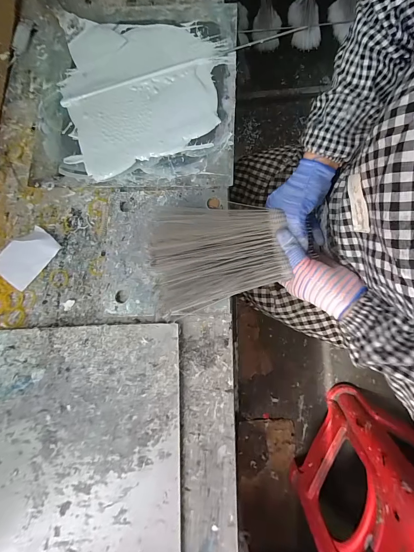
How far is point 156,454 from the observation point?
43.5cm

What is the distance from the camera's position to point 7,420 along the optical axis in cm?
46.0

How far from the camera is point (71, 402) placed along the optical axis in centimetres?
45.0

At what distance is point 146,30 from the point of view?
426 mm

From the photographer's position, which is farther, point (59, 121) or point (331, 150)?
point (59, 121)

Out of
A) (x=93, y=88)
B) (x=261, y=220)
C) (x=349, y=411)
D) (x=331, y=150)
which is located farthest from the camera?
(x=349, y=411)

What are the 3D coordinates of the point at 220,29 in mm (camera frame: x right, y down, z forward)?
(25, -443, 408)

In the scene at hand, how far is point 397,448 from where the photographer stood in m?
0.76

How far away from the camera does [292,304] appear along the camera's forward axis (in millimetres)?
473

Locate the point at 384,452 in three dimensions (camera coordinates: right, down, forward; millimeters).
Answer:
(448, 416, 723)

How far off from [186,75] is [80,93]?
183 millimetres

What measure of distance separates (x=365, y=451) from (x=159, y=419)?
65.3 centimetres

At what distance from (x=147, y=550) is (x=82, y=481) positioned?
0.12 m

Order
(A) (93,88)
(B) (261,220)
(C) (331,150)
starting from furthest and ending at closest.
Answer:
(A) (93,88) → (B) (261,220) → (C) (331,150)

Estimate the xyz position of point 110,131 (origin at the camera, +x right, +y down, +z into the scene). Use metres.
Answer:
(-0.156, -0.247, 0.437)

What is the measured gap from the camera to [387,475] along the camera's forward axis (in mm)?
680

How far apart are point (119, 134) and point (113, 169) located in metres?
0.06

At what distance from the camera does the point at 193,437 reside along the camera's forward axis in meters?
0.44

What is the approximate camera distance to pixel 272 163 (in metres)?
0.50

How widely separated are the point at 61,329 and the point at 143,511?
0.858ft

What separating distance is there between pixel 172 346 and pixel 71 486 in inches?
8.37

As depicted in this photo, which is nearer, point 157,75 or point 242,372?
point 157,75
